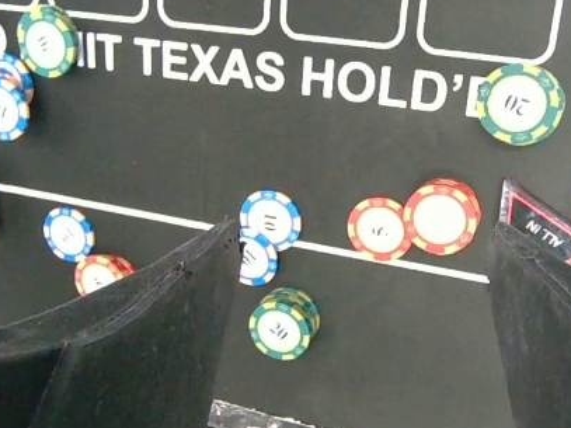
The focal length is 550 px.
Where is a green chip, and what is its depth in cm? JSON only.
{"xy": [521, 107], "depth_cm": 27.5}
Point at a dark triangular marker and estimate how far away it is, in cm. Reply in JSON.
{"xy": [560, 237], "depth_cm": 29.9}
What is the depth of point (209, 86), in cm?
33.3
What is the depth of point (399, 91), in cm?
30.7
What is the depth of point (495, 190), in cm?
30.7
